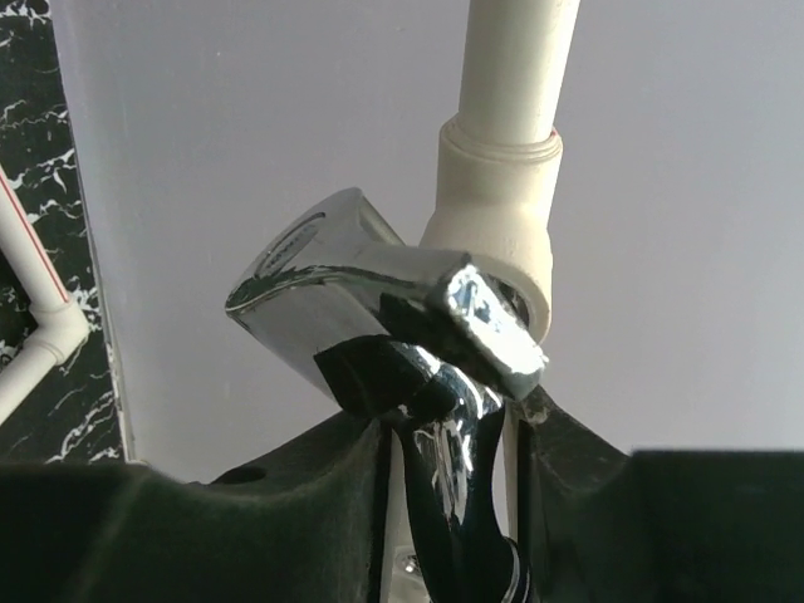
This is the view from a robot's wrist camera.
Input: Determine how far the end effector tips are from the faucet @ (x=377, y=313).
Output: 0.064 meters
